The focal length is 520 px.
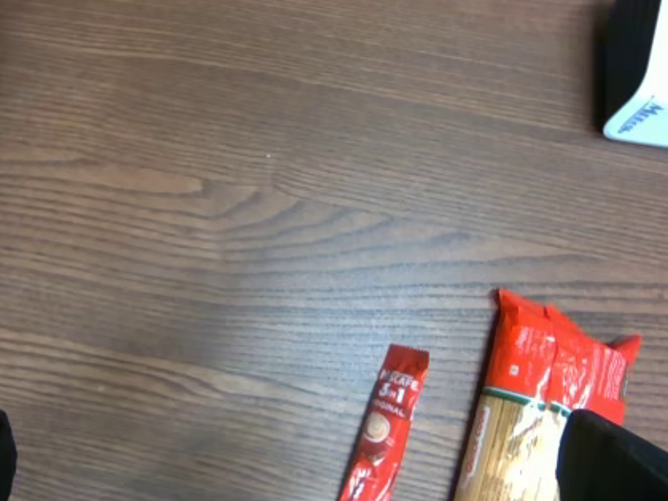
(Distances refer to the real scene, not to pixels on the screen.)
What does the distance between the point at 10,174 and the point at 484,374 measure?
34.3 cm

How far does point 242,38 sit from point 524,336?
11.10 inches

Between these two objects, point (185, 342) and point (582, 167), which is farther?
point (582, 167)

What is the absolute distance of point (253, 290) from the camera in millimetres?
336

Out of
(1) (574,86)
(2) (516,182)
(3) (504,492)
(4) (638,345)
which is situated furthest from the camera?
(1) (574,86)

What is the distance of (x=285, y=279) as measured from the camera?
0.341 metres

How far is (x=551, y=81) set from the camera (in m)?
0.407

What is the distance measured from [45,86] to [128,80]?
5.8cm

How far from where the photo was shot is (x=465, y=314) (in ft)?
1.163

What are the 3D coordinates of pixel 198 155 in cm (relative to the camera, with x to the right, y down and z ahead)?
(-9.4, -6.6, 35.1)

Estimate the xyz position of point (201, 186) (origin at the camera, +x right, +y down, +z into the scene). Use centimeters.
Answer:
(-9.1, -4.3, 34.6)

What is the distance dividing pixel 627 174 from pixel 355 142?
200 millimetres

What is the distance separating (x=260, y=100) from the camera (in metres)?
0.367

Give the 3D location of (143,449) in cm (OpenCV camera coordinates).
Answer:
(-11.6, 12.2, 30.4)

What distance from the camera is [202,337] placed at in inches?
12.75

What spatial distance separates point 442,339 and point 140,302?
0.652 feet

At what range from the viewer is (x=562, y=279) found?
0.371m

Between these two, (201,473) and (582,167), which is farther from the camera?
(582,167)

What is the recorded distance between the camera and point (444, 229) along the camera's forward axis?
0.366 m

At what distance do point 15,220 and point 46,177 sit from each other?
0.035 metres

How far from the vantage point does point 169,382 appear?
31.5 centimetres

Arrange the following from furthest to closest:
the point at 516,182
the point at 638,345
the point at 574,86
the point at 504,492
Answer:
the point at 574,86 > the point at 516,182 > the point at 638,345 > the point at 504,492

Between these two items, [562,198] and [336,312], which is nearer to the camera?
[336,312]
